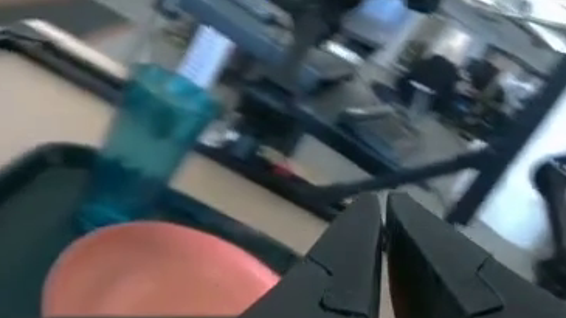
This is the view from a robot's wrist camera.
### The plate at x=155, y=269 is the target. How far do I shift sideways and vertically to align?
a: 0.175 metres to the right; 0.219 metres down
b: 0.175 metres to the right; 0.219 metres up
c: 0.175 metres to the left; 0.219 metres down
d: 0.175 metres to the left; 0.219 metres up
c

### Does the end effector need a leftward or rightward shift to align with the cup at x=149, y=145?
a: left
b: right
a

### What's the camera depth reading for the plate at x=155, y=269?
a: 0.451 metres
b: 0.669 metres
a

### How far is it, along the gripper's heading, from the fingertips to the cup at x=149, y=145?
a: 0.647 metres
b: 0.344 metres
c: 1.219 metres
d: 2.294 metres
b

